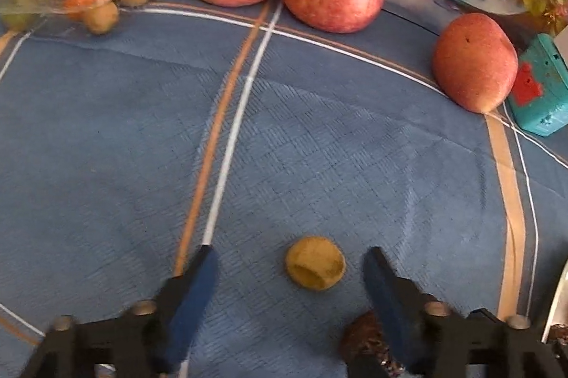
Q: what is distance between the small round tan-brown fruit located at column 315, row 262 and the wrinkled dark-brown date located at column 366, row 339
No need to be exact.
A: 4 cm
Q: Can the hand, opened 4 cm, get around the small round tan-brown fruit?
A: yes
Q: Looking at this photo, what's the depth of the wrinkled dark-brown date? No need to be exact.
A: 11 cm
